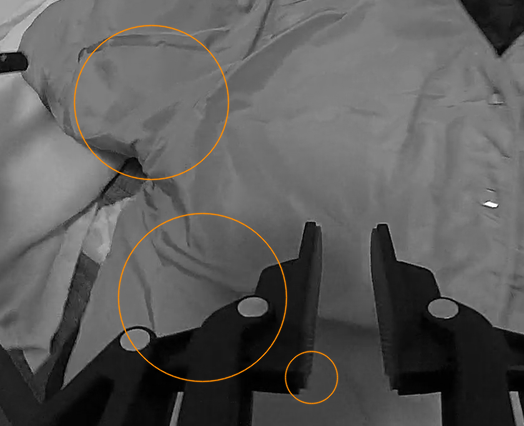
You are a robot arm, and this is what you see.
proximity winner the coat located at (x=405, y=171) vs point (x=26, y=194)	the coat located at (x=405, y=171)
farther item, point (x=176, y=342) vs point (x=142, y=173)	point (x=142, y=173)
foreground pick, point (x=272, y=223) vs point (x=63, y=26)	point (x=272, y=223)
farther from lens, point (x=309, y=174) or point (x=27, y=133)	point (x=27, y=133)
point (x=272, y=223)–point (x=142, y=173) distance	17.9 cm
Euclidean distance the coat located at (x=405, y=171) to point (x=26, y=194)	34.1 cm
